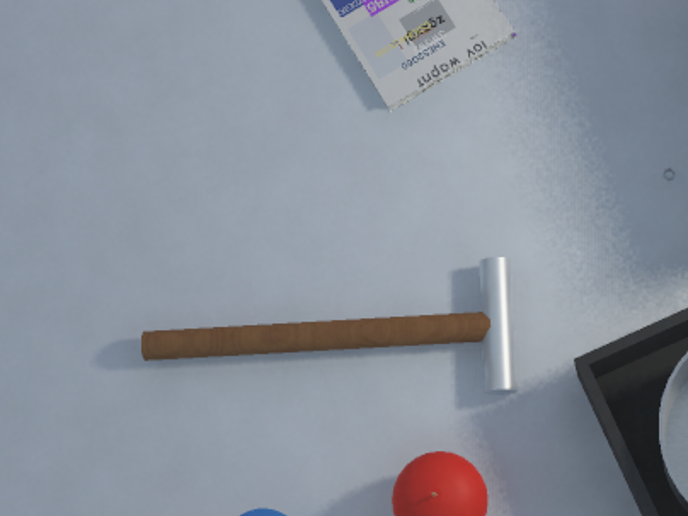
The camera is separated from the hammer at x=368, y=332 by 1.50 m.
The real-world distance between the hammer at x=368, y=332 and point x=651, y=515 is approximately 0.28 m.
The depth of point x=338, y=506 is 1.49 m.
